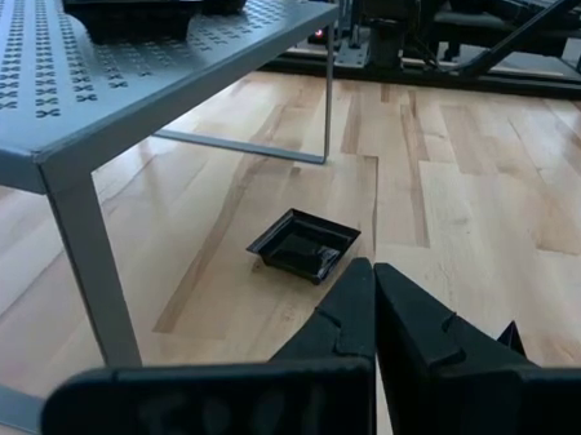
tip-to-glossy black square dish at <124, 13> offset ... Left by 133mm, then up by 78mm, then forward by 161mm
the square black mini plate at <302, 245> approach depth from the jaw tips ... 222mm
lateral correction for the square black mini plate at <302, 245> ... Left by 42mm
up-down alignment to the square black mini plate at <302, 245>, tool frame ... Down by 96mm
